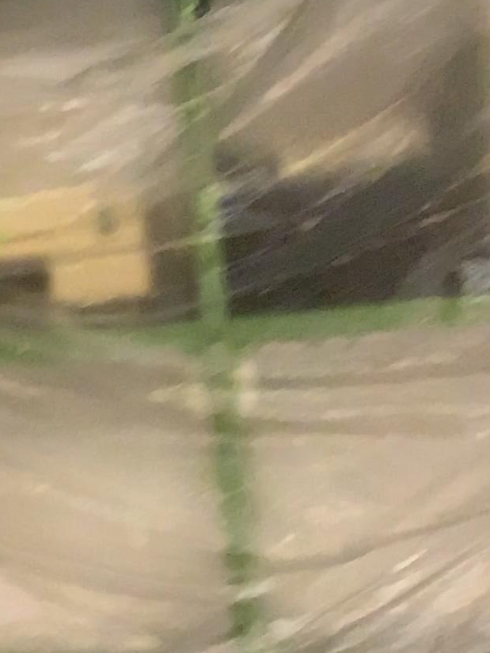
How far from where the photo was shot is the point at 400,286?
167 centimetres

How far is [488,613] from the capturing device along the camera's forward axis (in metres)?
1.76

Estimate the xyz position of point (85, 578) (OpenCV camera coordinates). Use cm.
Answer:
(-22, 35, 174)

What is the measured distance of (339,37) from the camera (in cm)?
165

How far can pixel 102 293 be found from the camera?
5.74 ft

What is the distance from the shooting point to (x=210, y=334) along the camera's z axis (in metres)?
1.70

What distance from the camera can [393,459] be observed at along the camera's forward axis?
171 centimetres

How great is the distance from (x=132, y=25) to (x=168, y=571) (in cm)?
109

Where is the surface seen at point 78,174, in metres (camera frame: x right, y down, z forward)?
(-0.22, -0.20, 1.68)

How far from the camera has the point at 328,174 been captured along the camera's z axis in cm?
186

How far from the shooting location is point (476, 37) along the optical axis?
1702 mm

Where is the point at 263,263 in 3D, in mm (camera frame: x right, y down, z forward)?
(25, -88, 1768)

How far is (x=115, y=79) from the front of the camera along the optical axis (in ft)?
5.43
